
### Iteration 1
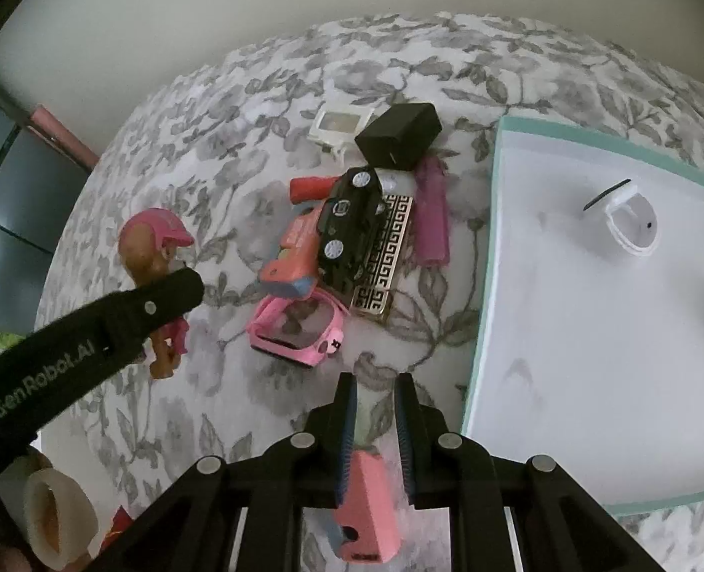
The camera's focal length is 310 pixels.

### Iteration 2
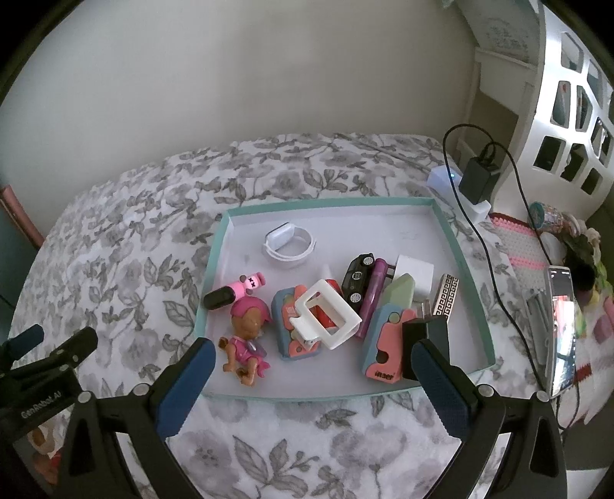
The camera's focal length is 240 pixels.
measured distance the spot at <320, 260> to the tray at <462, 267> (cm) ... 17.2
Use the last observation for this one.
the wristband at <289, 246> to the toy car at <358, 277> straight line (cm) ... 10.6
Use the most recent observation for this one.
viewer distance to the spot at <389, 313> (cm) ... 20.3
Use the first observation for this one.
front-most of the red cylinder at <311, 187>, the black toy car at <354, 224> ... black toy car
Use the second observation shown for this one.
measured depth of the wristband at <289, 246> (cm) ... 29.2
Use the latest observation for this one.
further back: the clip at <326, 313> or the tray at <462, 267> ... tray
